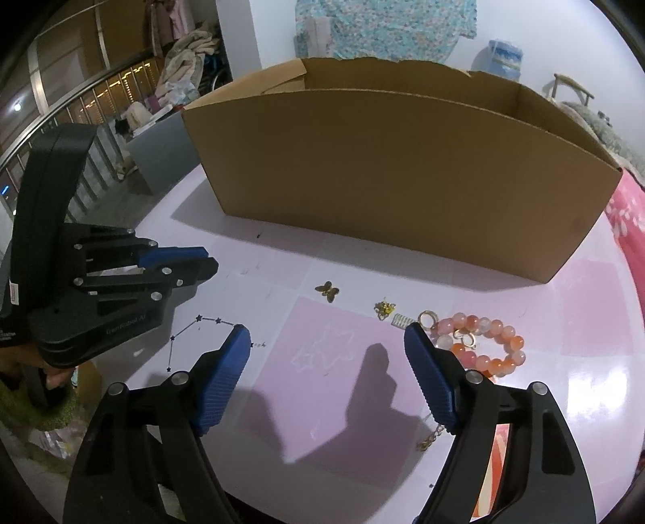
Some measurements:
pixel (255, 57) z-depth: 44.3 inches
pixel (460, 109) camera range: 3.3 inches
Euclidean distance pixel (215, 448) to pixel (460, 109): 8.7 inches
